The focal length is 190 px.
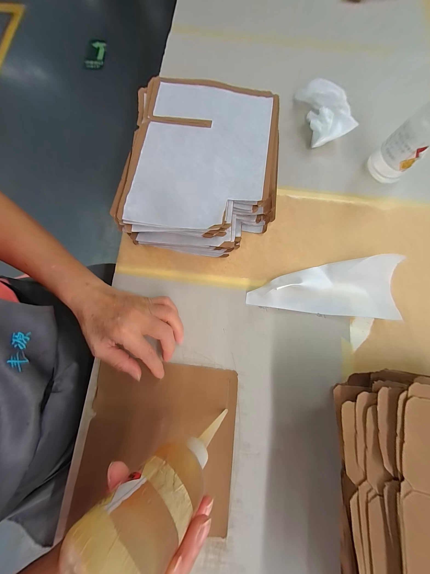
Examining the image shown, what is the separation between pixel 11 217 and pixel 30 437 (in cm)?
26.1

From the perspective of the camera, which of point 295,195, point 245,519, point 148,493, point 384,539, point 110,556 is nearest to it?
point 110,556

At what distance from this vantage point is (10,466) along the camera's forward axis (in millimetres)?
196

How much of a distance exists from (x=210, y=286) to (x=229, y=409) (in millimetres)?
176

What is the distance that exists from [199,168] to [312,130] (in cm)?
23.3

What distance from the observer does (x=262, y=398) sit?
0.272 m

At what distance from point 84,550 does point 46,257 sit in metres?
0.282

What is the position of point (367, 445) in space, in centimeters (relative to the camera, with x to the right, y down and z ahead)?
(14.4, 15.0, 18.4)

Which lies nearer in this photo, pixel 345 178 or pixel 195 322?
pixel 195 322

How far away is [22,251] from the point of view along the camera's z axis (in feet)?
0.810

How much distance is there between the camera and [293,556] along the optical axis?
0.238m

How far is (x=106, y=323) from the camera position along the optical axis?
23.5cm

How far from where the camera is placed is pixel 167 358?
10.38 inches

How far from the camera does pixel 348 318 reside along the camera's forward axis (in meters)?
0.293

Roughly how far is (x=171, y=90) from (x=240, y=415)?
49.6 centimetres

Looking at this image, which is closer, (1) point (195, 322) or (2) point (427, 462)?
(2) point (427, 462)

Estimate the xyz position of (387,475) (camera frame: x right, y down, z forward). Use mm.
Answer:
(155, 169, 175)

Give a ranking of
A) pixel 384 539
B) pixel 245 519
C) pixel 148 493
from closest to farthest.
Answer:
pixel 148 493 → pixel 384 539 → pixel 245 519

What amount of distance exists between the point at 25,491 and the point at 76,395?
111 millimetres

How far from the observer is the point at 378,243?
1.029 feet

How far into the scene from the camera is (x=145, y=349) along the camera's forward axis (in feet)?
0.786

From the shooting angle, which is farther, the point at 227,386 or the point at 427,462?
the point at 227,386

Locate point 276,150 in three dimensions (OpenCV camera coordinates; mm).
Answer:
(91, -201, 287)
